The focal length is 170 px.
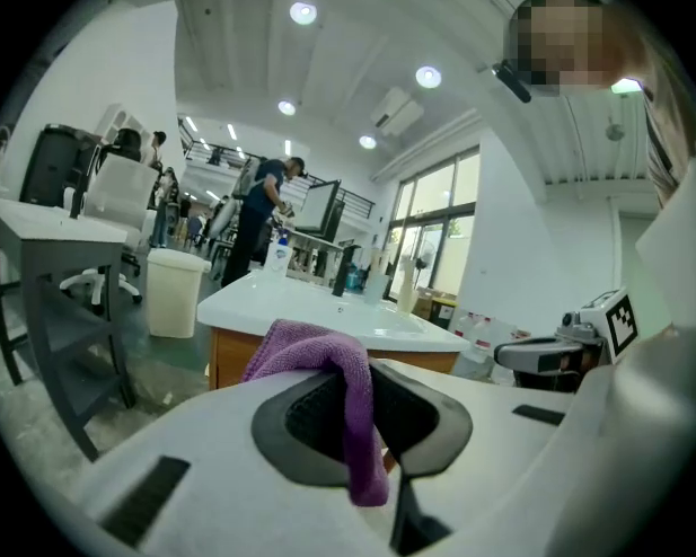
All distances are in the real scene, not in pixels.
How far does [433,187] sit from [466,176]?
109.3 centimetres

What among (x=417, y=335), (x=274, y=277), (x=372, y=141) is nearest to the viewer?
(x=417, y=335)

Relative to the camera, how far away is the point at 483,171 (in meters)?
2.545

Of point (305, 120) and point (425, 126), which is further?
point (305, 120)

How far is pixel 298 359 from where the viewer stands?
3.32 inches

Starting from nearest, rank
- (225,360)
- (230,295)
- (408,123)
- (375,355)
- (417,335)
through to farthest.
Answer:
(225,360) → (230,295) → (375,355) → (417,335) → (408,123)

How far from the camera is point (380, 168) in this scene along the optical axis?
6309mm

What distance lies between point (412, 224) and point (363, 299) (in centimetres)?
480.7

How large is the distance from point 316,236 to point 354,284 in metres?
4.451

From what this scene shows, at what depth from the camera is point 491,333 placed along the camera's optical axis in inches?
60.53

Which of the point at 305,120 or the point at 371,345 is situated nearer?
the point at 371,345

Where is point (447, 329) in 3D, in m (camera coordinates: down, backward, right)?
(0.908, -2.678, 1.734)

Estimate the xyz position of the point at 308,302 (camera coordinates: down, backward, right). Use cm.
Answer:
(5.8, -40.1, -9.4)

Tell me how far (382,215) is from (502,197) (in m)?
4.256

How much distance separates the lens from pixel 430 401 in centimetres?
6.3

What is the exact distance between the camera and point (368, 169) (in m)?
6.278

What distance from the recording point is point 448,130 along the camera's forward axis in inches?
121.91

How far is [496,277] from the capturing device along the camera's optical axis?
2.144m

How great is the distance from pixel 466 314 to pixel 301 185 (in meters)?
6.494

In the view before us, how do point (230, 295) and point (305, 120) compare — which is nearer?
point (230, 295)

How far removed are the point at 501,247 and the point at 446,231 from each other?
162.7 centimetres

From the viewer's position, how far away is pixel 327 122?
512.0 centimetres

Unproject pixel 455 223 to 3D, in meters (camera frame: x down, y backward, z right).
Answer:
(-1.277, -3.475, 2.487)
